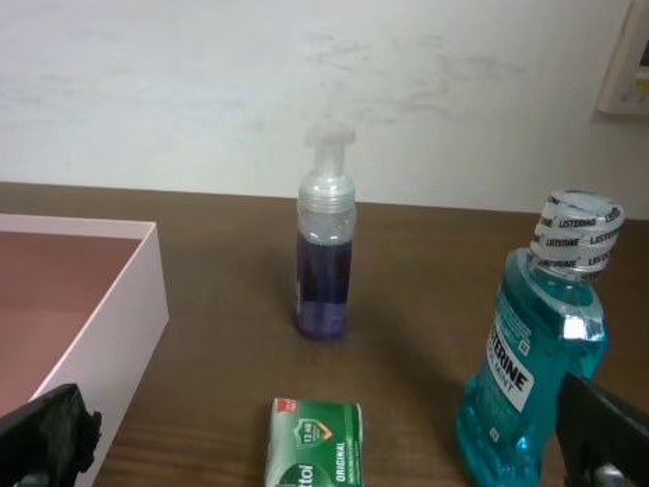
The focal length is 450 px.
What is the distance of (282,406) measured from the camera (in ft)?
0.894

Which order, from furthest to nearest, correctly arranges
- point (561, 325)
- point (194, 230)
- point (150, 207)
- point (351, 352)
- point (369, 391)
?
point (150, 207) → point (194, 230) → point (351, 352) → point (369, 391) → point (561, 325)

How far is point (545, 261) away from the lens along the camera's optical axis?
20.9cm

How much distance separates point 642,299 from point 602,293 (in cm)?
3.7

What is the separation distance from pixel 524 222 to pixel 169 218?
45.8 centimetres

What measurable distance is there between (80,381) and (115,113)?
45.7 cm

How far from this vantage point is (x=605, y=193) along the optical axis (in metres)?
0.633

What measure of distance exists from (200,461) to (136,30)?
49.7cm

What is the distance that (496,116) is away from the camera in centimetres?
58.4

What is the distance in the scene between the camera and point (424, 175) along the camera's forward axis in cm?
61.9

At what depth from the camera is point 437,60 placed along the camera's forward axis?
554mm

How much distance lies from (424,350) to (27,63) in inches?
23.05

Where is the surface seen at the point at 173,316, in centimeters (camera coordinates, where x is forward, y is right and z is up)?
(38.8, -13.1, -6.3)

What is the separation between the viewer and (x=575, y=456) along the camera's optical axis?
82mm

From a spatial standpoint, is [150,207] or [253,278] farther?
[150,207]

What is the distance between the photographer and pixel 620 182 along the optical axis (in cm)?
62.6

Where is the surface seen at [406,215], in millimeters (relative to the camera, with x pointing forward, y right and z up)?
(604, 108, 37)

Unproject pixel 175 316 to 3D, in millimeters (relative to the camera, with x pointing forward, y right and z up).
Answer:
(388, -130, -63)

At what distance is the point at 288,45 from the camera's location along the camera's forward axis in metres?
0.545

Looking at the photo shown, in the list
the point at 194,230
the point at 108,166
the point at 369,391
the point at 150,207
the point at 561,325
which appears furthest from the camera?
the point at 108,166

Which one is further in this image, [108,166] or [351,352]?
[108,166]

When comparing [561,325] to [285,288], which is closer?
[561,325]

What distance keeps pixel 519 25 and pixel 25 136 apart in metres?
0.648
